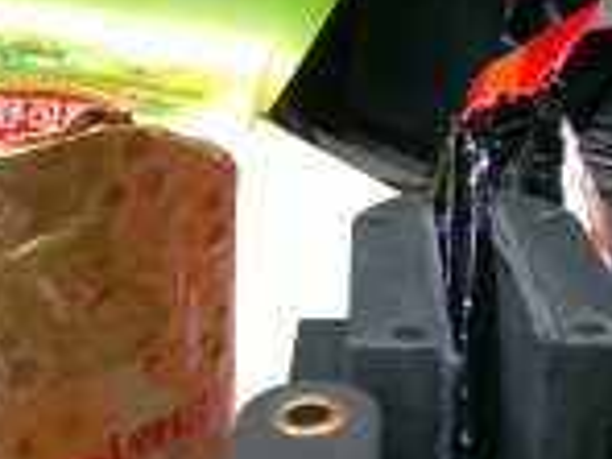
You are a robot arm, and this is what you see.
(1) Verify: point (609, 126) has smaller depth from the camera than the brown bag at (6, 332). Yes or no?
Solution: no
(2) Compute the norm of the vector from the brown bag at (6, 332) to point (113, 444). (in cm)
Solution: 4.0 cm or so.
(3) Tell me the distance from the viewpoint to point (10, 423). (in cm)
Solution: Somewhere near 18.2 cm.
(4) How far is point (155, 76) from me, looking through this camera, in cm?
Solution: Somewhere near 26.6 cm.
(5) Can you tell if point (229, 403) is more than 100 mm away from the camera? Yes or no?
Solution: yes
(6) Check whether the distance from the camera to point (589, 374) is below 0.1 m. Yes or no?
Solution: yes
